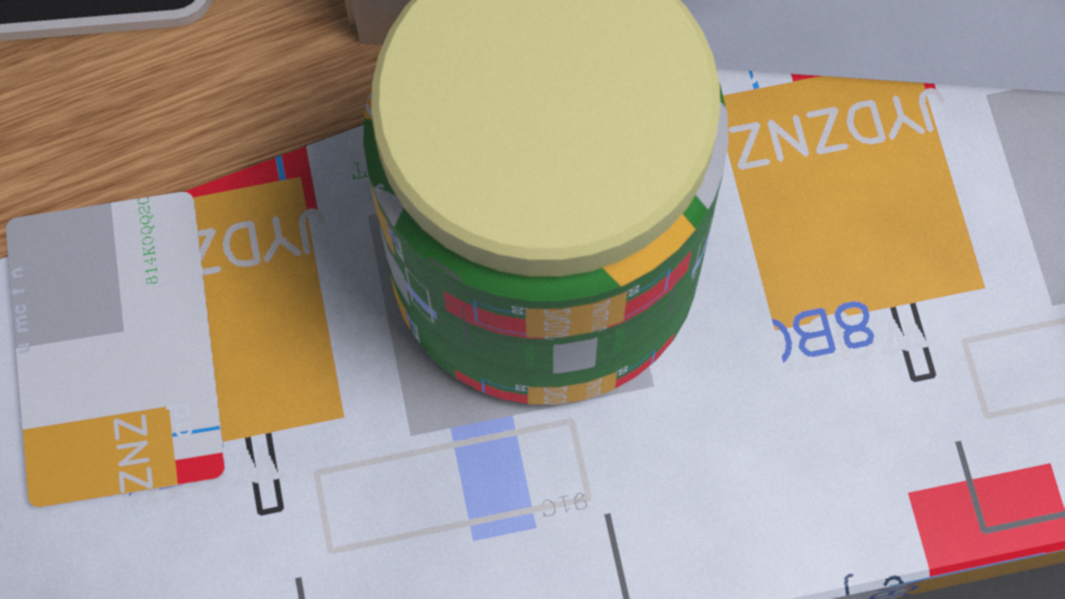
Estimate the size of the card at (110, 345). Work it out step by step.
True size ≈ 8.6 cm
Opposite edges: (94, 205), (127, 493)
Apparent size = √((127 − 94)² + (493 − 205)²) = 290 px
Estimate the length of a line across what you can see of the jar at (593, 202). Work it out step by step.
True size ≈ 8.1 cm
Opposite edges: (374, 202), (716, 202)
Apparent size = 716 − 374 = 342 px
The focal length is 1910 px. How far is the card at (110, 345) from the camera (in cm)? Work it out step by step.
Depth = focal length × true size / apparent size = 1910 × 8.6 / 290 = 56.6 cm
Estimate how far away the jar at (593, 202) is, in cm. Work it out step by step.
Depth = focal length × true size / apparent size = 1910 × 8.1 / 342 = 45.2 cm
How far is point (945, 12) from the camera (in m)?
0.52
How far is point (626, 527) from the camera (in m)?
0.52
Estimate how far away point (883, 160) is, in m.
0.56
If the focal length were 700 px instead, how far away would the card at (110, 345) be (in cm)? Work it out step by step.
Depth = focal length × true size / apparent size = 700 × 8.6 / 290 = 20.8 cm
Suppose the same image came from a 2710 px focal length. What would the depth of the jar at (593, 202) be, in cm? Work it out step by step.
Depth = focal length × true size / apparent size = 2710 × 8.1 / 342 = 64.2 cm
